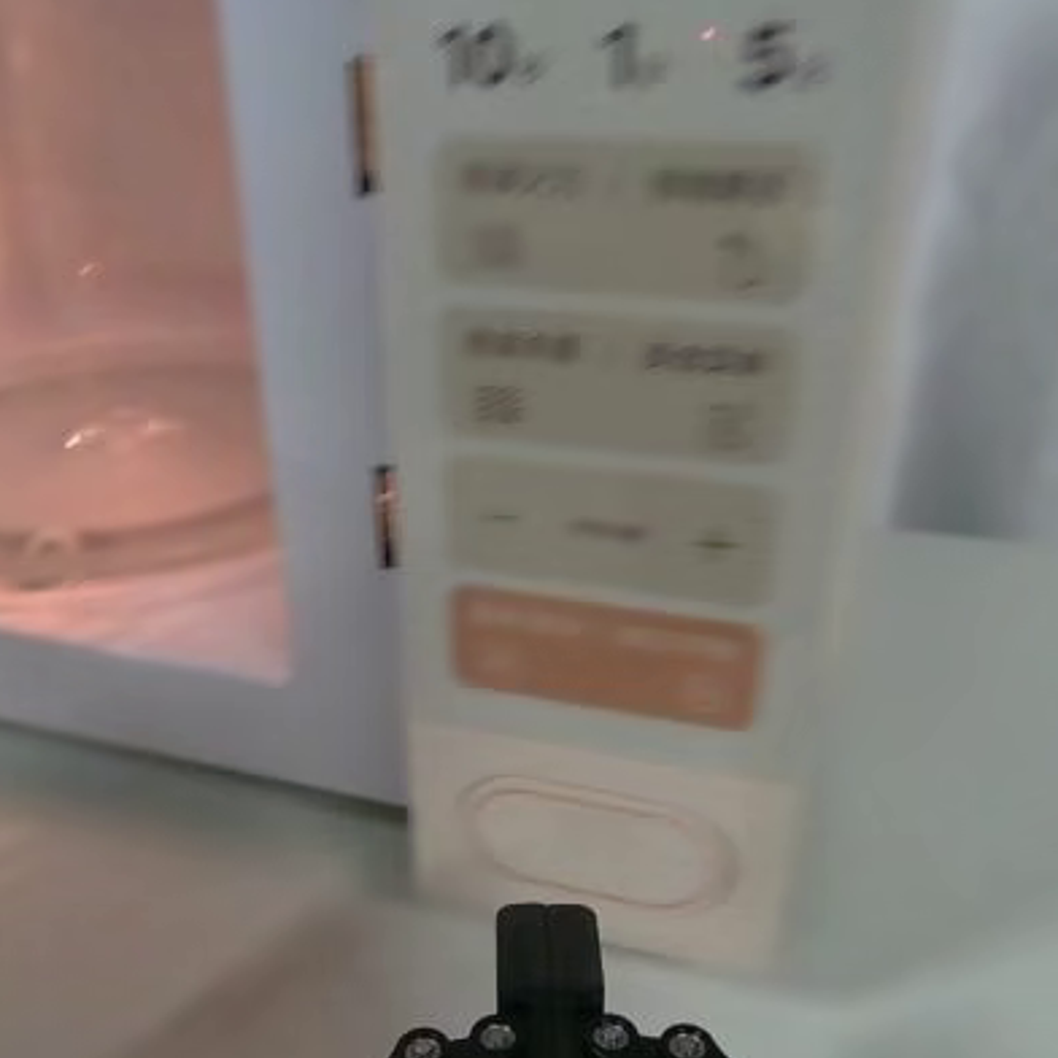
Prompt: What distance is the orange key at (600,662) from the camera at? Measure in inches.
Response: 7.8 inches

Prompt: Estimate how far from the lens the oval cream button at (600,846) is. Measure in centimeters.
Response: 21.9 centimeters

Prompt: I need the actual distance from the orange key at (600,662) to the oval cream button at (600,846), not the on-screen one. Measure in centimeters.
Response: 4.5 centimeters

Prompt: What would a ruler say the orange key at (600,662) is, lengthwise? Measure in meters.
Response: 0.057 meters

